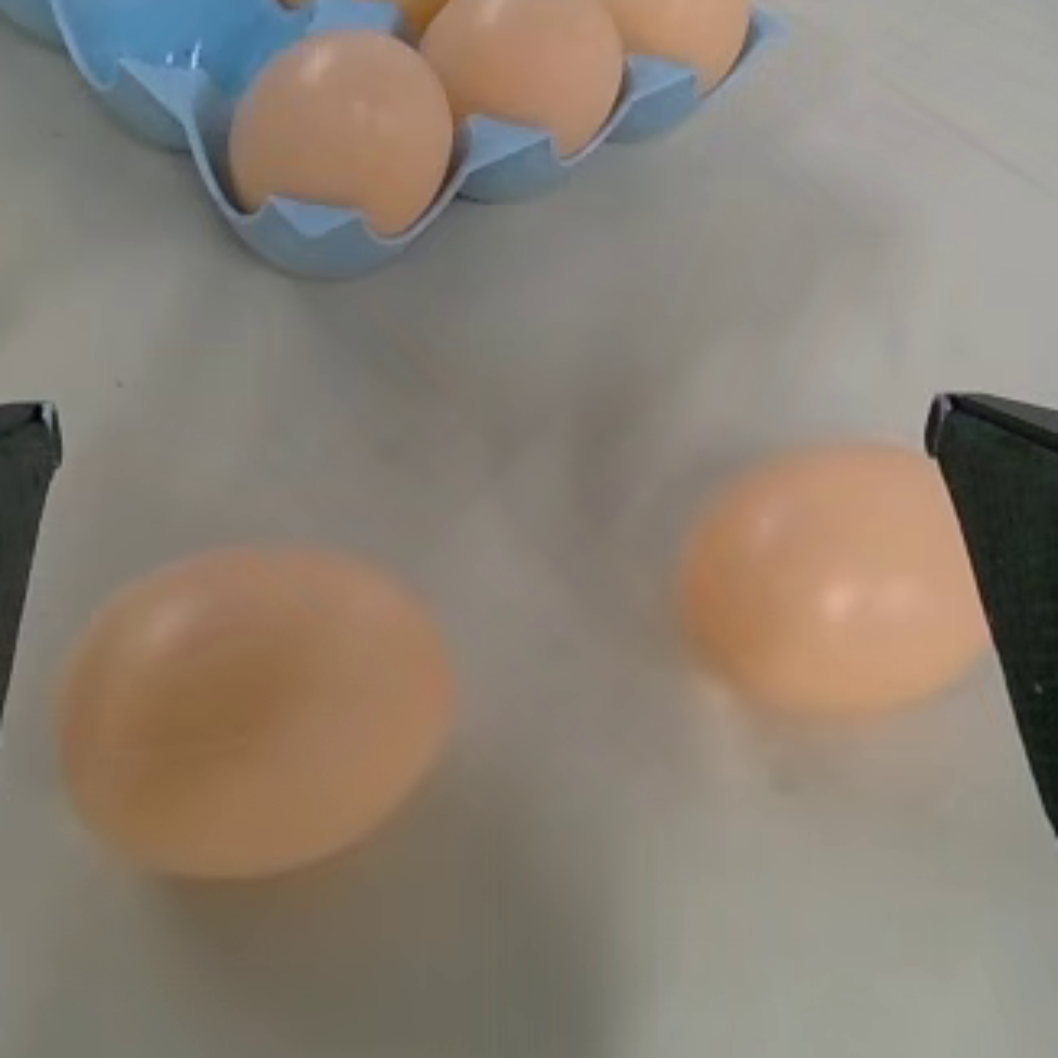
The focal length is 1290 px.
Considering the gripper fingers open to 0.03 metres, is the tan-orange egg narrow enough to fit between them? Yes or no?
No.
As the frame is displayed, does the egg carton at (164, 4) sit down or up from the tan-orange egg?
Up.
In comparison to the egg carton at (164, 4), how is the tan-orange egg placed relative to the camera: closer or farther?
Closer.
